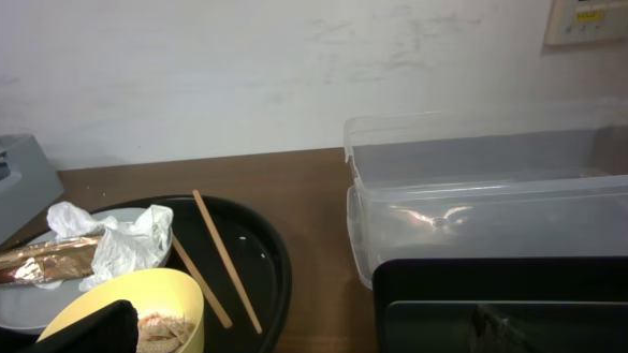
**Horizontally in the frame, is the pale plate at (20, 307) to the right or left of the hand?**
Left

**Which way across the photo must the pale plate at (20, 307) be dragged so that it reaches the bowl at (161, 290)? Answer right or left.**
Right

**Can you tell me whether moving the gripper 330mm forward would leave its fingertips short of the bowl at (161, 290)?**
No

